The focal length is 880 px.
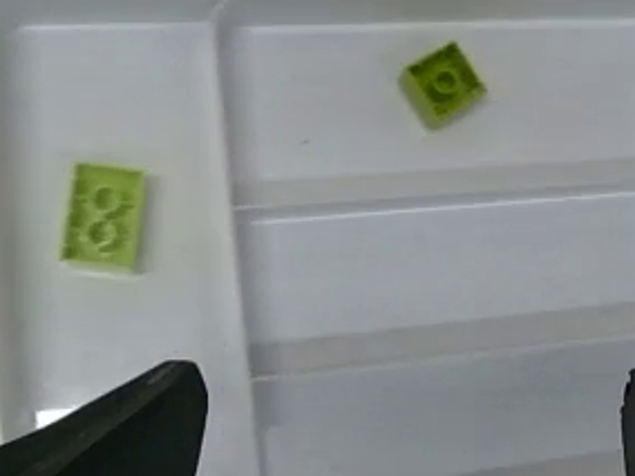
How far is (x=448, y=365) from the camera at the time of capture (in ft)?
1.465

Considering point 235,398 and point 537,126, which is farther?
point 537,126

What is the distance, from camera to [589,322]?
0.459 metres

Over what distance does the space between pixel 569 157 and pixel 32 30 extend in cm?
28.1

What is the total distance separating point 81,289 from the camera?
43.6 cm

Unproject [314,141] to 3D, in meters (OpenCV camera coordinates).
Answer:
(0.000, -0.049, 0.459)

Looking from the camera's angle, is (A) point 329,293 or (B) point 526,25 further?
(B) point 526,25

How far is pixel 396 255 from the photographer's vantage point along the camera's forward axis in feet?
1.488

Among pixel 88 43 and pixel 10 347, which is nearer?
pixel 10 347

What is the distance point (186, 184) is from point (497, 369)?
0.184 meters

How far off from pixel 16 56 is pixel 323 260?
177mm

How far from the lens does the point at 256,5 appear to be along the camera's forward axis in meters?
0.461

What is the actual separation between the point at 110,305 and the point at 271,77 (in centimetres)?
14.0

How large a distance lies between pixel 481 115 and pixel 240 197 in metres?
0.136

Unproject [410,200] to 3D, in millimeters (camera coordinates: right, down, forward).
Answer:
(49, -20, 457)

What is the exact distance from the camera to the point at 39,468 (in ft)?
0.328

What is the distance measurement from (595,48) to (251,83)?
0.635ft

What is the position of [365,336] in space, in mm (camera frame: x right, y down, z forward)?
(25, 50, 445)

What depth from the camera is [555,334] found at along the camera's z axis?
0.456 metres

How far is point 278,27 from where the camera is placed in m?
0.468

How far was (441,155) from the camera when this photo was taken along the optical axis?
1.526 ft
